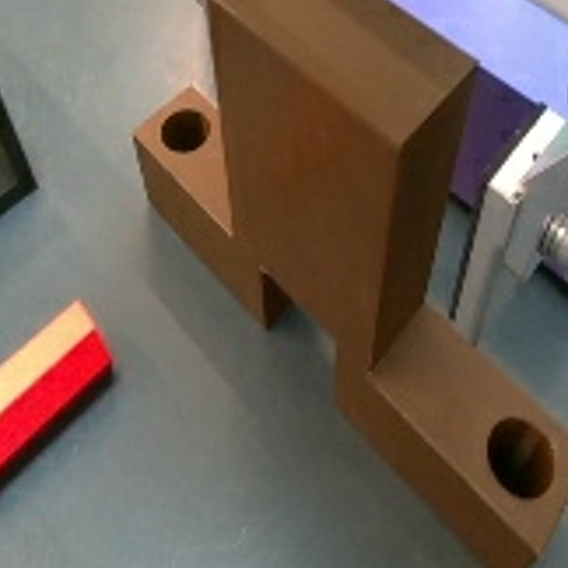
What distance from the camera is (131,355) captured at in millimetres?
207

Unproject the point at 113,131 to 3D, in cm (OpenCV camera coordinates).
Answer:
(-7.9, -5.3, 26.3)

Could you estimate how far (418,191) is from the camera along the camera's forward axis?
0.423 ft

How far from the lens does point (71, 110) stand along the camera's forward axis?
0.270 meters

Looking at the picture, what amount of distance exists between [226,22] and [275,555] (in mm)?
118

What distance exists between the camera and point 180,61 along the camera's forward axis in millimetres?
285

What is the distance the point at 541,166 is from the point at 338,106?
43 mm

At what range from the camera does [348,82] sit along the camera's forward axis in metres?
0.119

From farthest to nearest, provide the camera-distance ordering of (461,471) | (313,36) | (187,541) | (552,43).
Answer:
(552,43) → (187,541) → (461,471) → (313,36)

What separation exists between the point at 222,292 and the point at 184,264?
0.019 meters

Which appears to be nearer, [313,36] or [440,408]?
[313,36]

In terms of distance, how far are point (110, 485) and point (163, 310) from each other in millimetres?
54

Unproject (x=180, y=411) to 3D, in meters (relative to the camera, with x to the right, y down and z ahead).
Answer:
(-0.036, 0.034, 0.195)

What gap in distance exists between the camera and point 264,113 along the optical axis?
14.1 centimetres

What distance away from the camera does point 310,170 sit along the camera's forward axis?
137mm

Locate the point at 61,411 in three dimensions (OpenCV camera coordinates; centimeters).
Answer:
(-7.6, 3.3, 19.2)

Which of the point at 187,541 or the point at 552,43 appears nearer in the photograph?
the point at 187,541

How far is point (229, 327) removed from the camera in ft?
0.692

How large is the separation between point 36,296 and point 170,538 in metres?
0.095

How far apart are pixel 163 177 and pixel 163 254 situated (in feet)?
0.083

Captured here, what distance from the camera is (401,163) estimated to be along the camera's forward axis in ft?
0.374

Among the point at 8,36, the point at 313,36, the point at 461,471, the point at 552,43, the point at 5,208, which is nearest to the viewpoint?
the point at 313,36

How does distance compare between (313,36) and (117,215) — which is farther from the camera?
(117,215)
